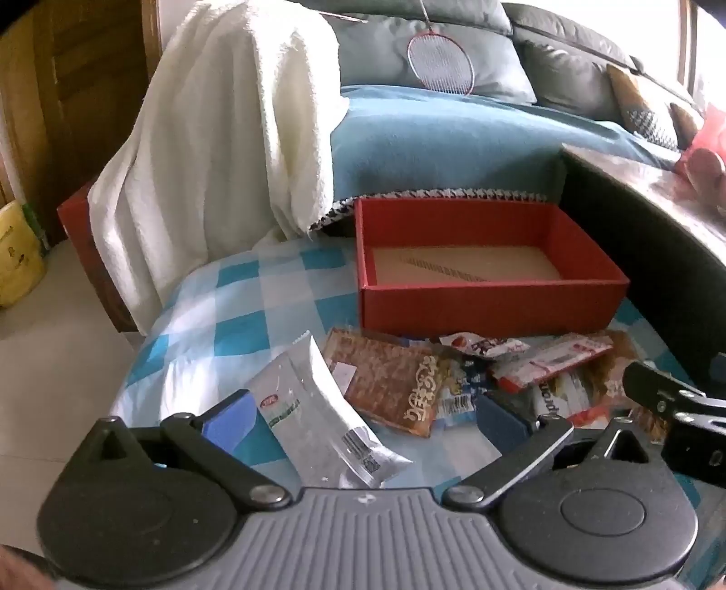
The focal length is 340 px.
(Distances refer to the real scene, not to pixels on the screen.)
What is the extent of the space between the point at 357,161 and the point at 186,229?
0.239 meters

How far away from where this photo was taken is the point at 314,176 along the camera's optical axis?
13.42 inches

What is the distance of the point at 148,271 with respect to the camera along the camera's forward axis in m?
0.400

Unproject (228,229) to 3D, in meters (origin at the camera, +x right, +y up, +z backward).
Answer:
(-0.183, 0.113, -0.412)

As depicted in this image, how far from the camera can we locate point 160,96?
0.287 m

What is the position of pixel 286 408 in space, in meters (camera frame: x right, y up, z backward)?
(-0.060, -0.069, -0.240)

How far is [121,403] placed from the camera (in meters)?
0.255

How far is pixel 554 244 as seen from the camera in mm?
406

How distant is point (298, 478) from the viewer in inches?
8.55

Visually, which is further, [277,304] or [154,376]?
[277,304]

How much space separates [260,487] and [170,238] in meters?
0.437

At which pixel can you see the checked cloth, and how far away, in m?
[218,307], 0.343 m

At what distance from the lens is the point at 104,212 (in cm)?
31.9

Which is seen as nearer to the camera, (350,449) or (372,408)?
(350,449)

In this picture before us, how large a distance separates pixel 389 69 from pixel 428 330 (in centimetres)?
78.3

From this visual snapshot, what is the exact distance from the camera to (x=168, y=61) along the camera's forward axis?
0.891 ft

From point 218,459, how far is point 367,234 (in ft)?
1.246

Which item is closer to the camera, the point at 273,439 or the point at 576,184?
the point at 273,439
